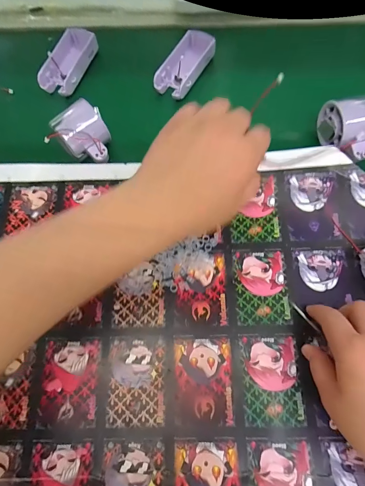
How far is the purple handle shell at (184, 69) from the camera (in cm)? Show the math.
Opposite edges: (206, 32), (161, 94)
Actual span ≈ 11.2 cm
Span in the image = sqrt((206 - 161)^2 + (94 - 32)^2) = 77 px
Focal length ≈ 300 px
Depth = focal length * actual span / span in the image = 300 * 11.2 / 77 = 43.6 cm
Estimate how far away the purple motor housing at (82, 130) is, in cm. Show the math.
Opposite edges: (44, 137), (111, 137)
Actual span ≈ 8.5 cm
Span in the image = 111 - 44 = 67 px
Depth = focal length * actual span / span in the image = 300 * 8.5 / 67 = 38.1 cm
